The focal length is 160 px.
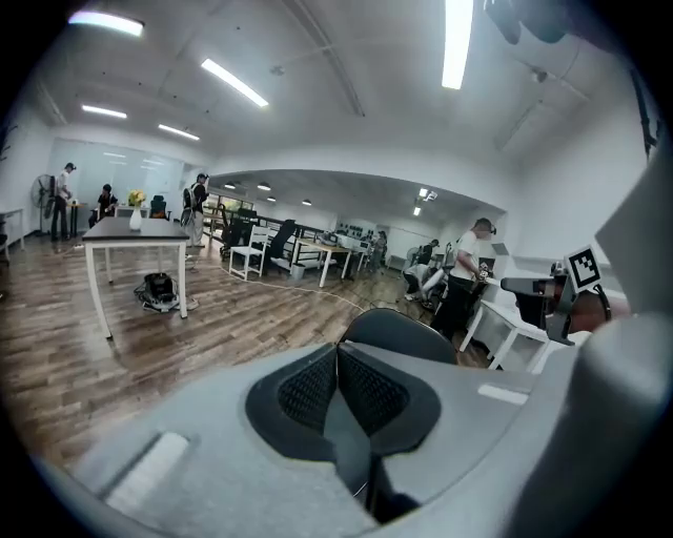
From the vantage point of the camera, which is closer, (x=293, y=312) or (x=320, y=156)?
(x=293, y=312)

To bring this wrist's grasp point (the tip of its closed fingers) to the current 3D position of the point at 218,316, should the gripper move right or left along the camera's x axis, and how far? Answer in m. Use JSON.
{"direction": "left", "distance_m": 1.172}

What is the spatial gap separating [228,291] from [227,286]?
16.7cm

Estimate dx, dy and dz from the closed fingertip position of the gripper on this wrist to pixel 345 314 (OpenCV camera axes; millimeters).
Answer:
(137, 625, 2027)

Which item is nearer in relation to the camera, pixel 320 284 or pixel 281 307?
pixel 281 307

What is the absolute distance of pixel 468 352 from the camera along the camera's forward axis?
66.77 inches

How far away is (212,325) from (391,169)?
127.37 inches

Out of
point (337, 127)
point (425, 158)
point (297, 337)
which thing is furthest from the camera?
point (337, 127)

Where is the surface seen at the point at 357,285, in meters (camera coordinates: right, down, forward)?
(0.513, 0.452, 3.644)

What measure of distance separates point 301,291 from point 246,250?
1.130m

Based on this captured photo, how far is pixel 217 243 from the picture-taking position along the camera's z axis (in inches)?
160.81

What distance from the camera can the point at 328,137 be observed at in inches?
107.75

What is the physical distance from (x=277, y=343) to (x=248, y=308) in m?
0.630

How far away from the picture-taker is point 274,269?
3220 millimetres

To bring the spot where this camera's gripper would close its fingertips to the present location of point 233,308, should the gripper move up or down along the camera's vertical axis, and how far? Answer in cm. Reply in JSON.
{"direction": "down", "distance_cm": 41.9}

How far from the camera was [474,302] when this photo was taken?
2.139 m

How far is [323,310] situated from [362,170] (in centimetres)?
244.2

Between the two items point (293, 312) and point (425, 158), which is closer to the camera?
point (293, 312)

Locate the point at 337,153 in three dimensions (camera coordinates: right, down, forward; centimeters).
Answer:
(4.1, -218.5, 270.9)

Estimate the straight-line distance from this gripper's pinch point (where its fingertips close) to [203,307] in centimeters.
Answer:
192.5

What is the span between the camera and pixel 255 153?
356.9 centimetres

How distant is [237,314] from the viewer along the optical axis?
147.7 centimetres

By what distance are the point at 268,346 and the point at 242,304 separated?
749 mm

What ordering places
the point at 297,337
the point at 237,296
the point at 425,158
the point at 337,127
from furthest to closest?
the point at 337,127 > the point at 425,158 > the point at 237,296 > the point at 297,337

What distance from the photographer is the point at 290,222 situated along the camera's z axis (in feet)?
10.346

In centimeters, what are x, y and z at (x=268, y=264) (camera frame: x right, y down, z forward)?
(-148.0, -3.8, 338.8)

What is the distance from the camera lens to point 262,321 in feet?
4.967
